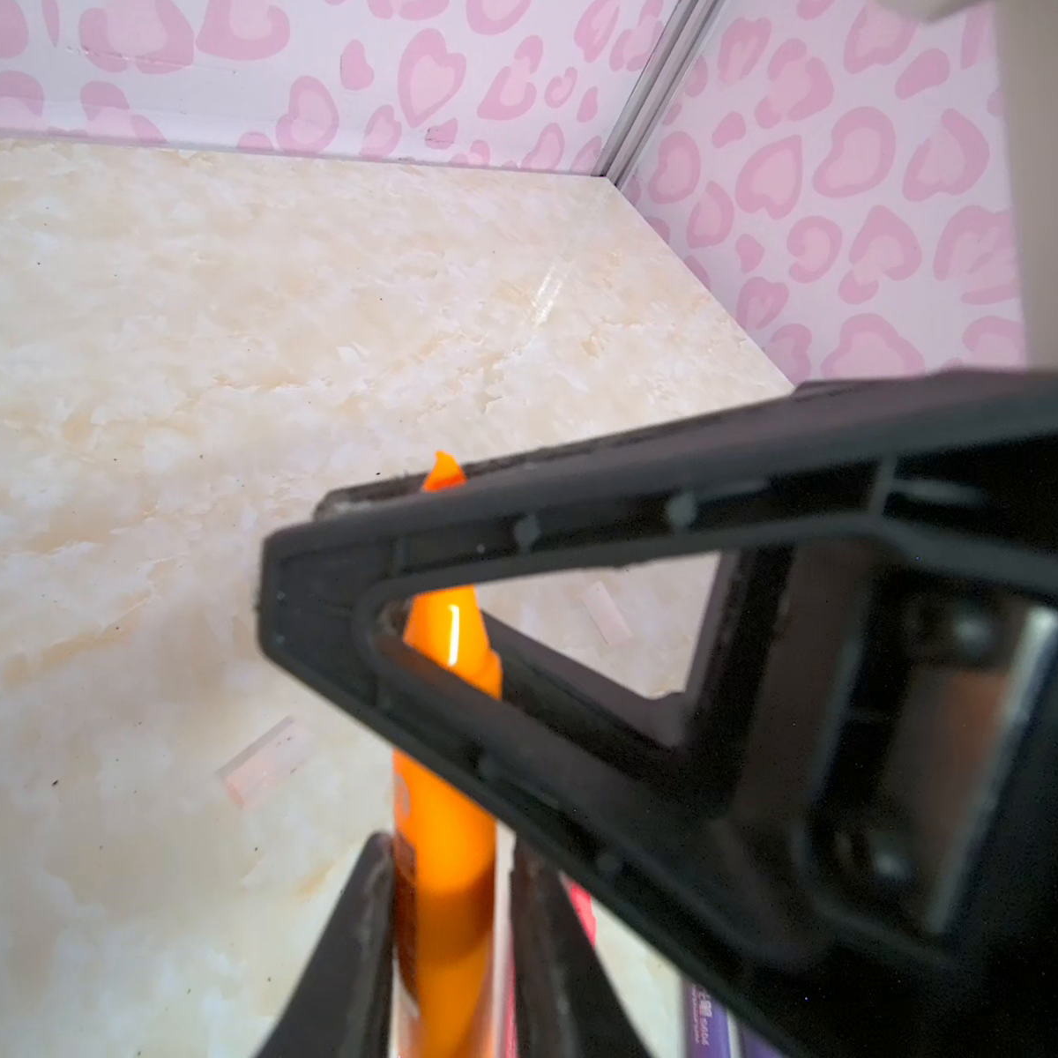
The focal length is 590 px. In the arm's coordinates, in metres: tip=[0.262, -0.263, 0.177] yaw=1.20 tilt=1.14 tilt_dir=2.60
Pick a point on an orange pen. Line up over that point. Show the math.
Orange pen: at (445, 880)
Spot straight below the gripper: (446, 870)
Offset right in the image ≈ -0.003 m
Offset up in the image ≈ -0.002 m
Image right, in the arm's axes = (cos(yaw), sin(yaw)) = (cos(1.20), sin(1.20)) = (0.362, 0.932)
Image up, in the arm's axes = (-sin(yaw), cos(yaw)) = (-0.932, 0.362)
Move = offset right · image right + offset up · image up = -0.003 · (0.362, 0.932) + (-0.002) · (-0.932, 0.362) = (0.001, -0.004) m
Target = tip + move = (0.262, -0.263) + (0.001, -0.004) = (0.263, -0.267) m
Distance to move = √(0.001² + (-0.004)²) = 0.004 m
Lined up already (within 0.02 m)? 0.004 < 0.02, so yes
